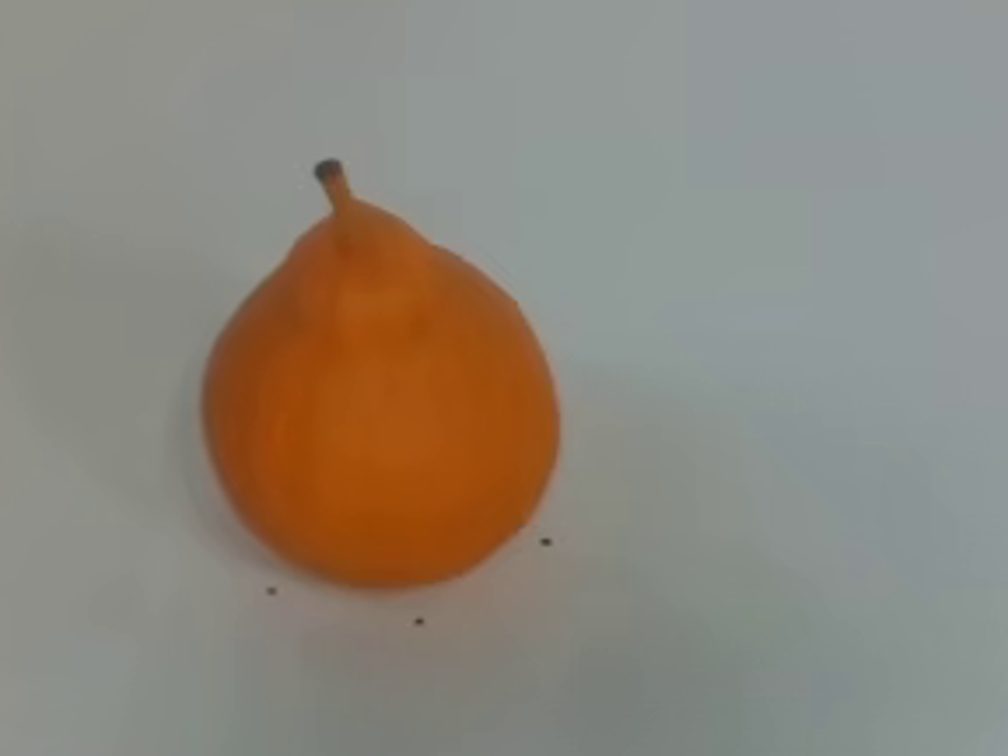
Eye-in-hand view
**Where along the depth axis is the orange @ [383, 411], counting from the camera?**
44.7 cm

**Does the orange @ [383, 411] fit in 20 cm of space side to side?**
Yes

